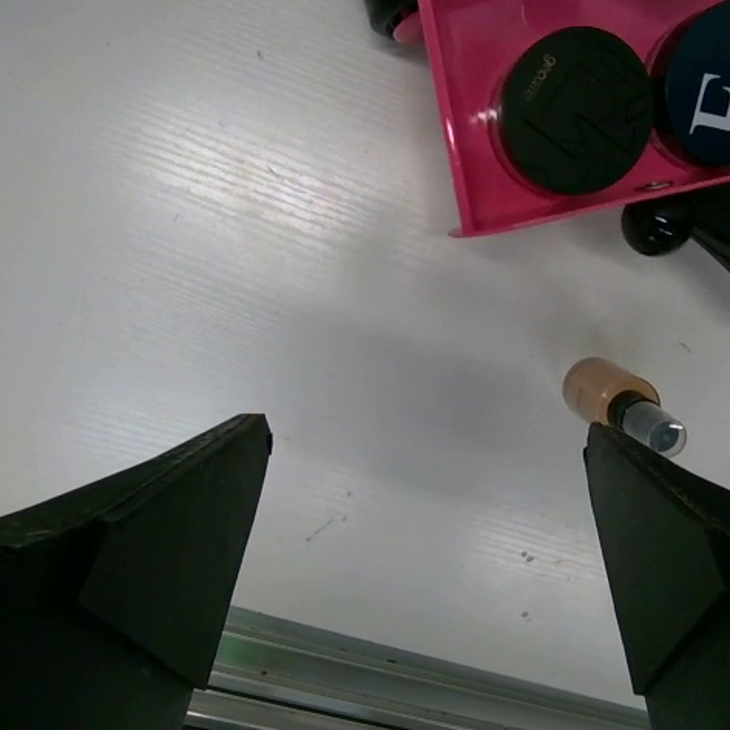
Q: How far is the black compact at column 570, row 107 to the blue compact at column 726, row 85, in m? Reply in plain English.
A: Straight-line distance, the black compact at column 570, row 107 to the blue compact at column 726, row 85: 0.068 m.
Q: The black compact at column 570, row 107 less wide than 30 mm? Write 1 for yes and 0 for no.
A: 0
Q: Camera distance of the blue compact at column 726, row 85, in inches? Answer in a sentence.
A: The blue compact at column 726, row 85 has a depth from the camera of 9.8 in.
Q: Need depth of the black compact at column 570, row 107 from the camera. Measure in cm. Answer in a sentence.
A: The black compact at column 570, row 107 has a depth from the camera of 24.0 cm.
